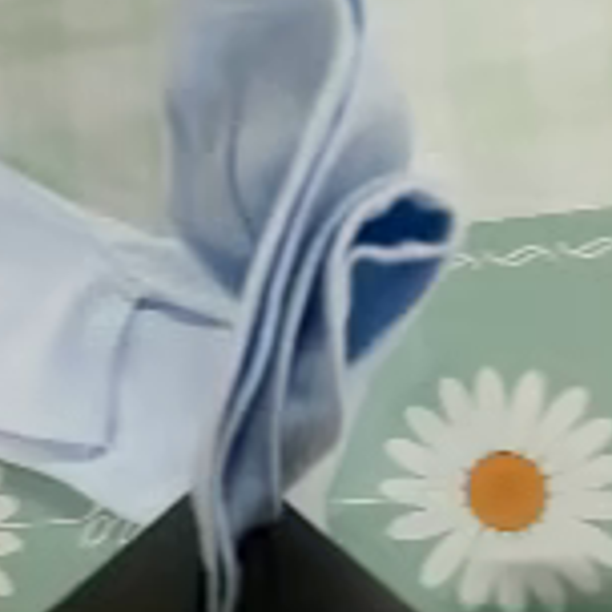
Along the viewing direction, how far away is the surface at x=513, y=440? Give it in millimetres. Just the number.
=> 466
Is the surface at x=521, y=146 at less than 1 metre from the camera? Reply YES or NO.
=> YES.
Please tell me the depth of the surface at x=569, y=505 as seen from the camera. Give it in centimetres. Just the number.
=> 45.9
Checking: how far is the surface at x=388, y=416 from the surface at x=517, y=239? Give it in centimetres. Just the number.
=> 11.0
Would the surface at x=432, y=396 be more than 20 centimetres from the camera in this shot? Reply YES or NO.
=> YES.
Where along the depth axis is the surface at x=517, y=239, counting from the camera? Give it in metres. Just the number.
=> 0.476
